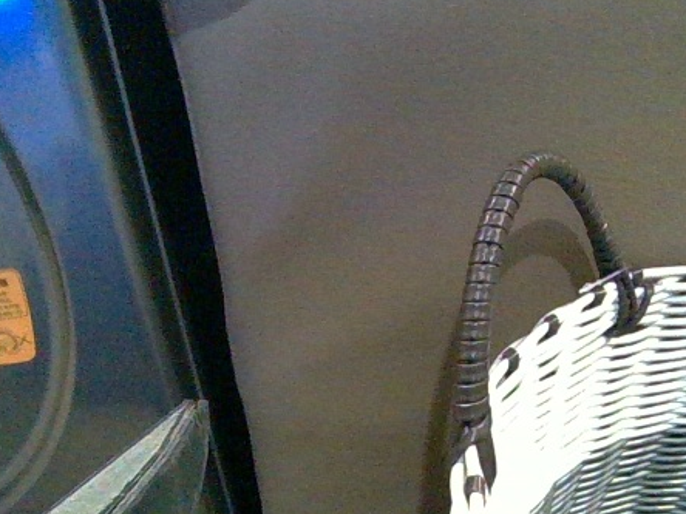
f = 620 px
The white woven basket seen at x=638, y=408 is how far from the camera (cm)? Estimated at 35.0 cm.
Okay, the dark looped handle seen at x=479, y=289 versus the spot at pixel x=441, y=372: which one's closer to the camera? That would be the dark looped handle seen at x=479, y=289.
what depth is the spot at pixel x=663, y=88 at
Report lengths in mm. Maybe 278 mm.
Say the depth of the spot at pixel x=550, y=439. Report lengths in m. Its depth is about 0.309 m.
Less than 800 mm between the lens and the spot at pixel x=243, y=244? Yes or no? yes
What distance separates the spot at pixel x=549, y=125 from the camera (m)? I'd say 0.291 m.
